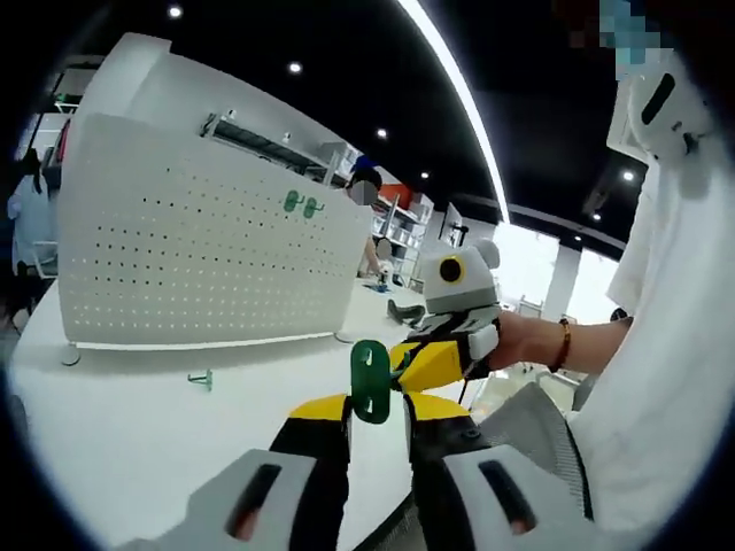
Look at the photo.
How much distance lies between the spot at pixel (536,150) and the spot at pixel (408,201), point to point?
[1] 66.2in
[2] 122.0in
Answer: 2
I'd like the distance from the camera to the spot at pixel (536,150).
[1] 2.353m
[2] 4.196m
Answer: 1
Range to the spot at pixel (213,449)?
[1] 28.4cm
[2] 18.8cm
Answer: 2
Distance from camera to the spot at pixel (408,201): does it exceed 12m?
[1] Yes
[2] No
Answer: 2
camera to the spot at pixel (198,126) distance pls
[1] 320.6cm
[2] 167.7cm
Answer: 2
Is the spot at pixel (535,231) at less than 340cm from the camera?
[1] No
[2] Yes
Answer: 1
